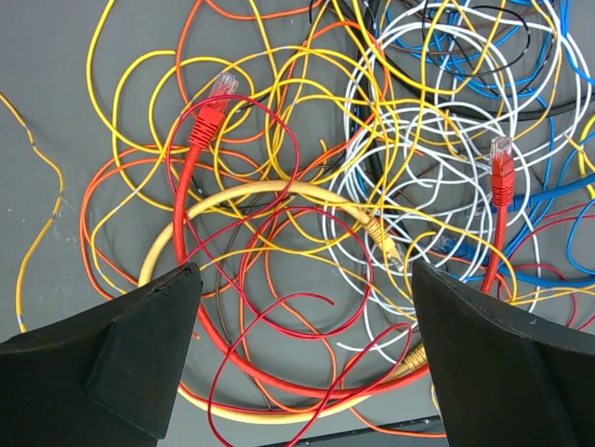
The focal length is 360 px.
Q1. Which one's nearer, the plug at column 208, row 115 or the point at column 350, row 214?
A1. the plug at column 208, row 115

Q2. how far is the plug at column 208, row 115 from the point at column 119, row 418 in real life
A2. approximately 156mm

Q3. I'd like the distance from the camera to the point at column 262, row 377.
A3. approximately 236mm

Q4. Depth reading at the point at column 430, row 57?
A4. approximately 225mm

